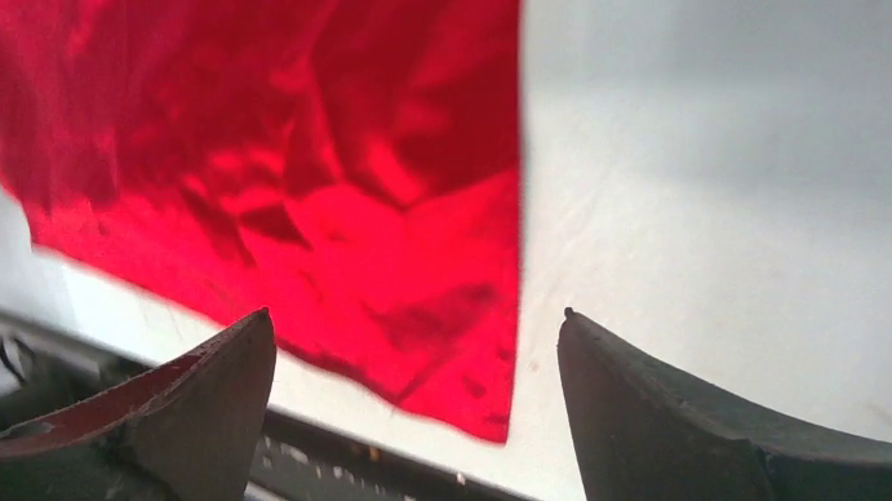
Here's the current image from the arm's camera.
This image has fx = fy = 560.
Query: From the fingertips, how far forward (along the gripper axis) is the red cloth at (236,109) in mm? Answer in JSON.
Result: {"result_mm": 167}
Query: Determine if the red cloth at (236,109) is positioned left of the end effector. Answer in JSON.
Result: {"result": true}
